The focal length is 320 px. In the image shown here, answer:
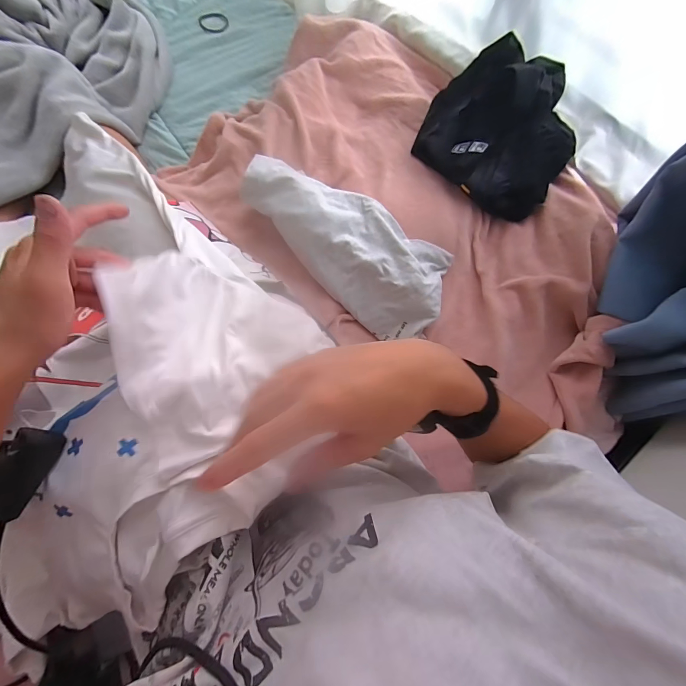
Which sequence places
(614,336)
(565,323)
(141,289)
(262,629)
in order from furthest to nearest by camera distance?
(565,323) → (614,336) → (141,289) → (262,629)

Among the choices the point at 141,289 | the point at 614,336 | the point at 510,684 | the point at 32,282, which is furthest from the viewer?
the point at 614,336

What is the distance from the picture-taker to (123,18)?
0.651 m

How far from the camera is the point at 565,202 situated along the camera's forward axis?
1.646 feet

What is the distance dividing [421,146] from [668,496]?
0.670 m

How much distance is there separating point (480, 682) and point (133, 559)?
28.2 cm

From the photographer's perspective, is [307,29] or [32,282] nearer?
[32,282]

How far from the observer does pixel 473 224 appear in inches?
21.33

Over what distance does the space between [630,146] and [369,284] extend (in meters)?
0.496

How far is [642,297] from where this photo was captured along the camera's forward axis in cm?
43.1

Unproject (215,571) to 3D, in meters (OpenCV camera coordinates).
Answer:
(-0.097, 0.174, 0.242)

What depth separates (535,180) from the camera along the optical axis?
498 mm

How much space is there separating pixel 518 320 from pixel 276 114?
0.514 metres

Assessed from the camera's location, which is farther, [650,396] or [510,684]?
[650,396]

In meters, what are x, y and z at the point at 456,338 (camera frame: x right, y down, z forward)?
(0.180, -0.008, 0.505)

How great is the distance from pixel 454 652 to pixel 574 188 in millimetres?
627

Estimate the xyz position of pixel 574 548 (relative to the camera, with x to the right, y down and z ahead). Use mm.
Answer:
(129, 115, 178)

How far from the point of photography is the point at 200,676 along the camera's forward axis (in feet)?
0.634

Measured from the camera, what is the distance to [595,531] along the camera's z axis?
0.179m

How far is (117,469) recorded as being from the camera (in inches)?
10.90

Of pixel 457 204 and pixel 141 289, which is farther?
pixel 457 204

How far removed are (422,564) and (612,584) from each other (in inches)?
3.42

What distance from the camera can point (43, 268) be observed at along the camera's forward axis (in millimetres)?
223
